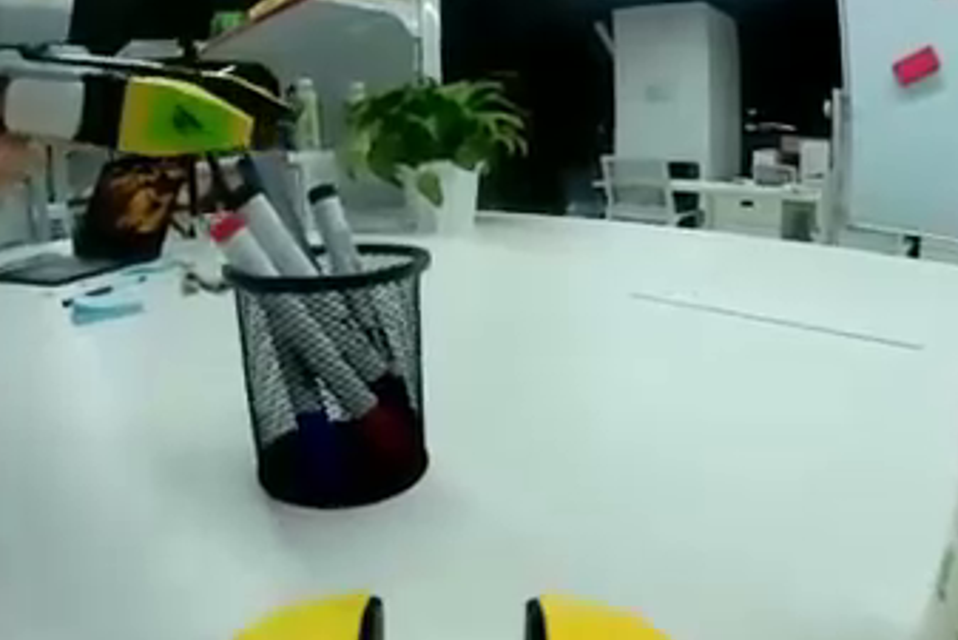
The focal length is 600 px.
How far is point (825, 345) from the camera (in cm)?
42.1
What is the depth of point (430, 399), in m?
0.352
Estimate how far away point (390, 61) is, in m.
1.436
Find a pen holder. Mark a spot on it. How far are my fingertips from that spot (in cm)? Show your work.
Where the fingertips would meet: pixel (502, 554), depth ≈ 12.8 cm
Pen holder: pixel (328, 339), depth ≈ 22.1 cm
Forward = object depth - fingertip depth = 22.1 - 12.8 = 9.3 cm
Right of the fingertips ≈ -5.8 cm
Down from the fingertips ≈ -4.4 cm
Total distance = √(forward² + right² + down²) = √(9.3² + (-5.8)² + (-4.4)²) = 11.8 cm
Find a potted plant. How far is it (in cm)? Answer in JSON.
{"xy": [430, 137], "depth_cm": 104.8}
